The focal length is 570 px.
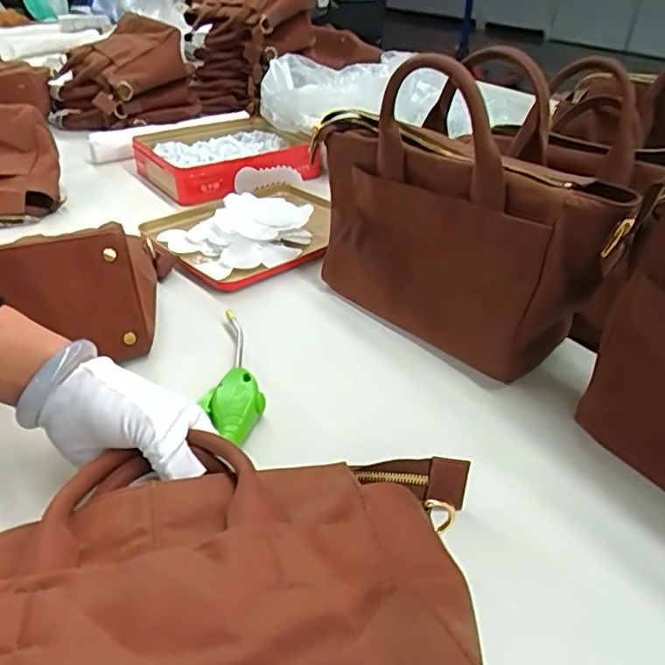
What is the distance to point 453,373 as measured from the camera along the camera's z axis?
505mm

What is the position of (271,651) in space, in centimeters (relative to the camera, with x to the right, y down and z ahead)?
(-2.4, 12.7, 22.6)

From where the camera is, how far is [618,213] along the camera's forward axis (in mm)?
406

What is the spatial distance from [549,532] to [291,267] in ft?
1.300

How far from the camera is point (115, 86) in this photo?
1.002 m

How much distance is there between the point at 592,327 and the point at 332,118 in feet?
1.063

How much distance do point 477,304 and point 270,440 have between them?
21.4cm

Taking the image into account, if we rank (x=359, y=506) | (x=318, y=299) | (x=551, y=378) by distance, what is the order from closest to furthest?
1. (x=359, y=506)
2. (x=551, y=378)
3. (x=318, y=299)

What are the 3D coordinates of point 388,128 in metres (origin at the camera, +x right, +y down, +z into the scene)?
(0.050, -0.183, 0.510)

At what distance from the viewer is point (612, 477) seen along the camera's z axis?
1.341 ft

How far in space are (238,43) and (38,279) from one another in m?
0.902

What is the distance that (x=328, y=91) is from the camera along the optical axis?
841 millimetres

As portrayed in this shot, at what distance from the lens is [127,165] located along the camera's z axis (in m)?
0.919

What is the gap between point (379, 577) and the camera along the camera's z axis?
0.269m

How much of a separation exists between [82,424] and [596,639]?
1.086 ft

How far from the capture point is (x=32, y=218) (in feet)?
2.465

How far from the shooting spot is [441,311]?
53.1 cm

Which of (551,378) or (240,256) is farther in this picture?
(240,256)

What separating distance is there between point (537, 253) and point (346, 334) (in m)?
0.198

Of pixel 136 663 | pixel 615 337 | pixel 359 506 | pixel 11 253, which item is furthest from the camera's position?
pixel 11 253

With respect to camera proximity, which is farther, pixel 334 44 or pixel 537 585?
pixel 334 44

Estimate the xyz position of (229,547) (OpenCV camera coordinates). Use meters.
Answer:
(-0.049, 0.102, 0.269)

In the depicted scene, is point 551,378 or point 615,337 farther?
point 551,378
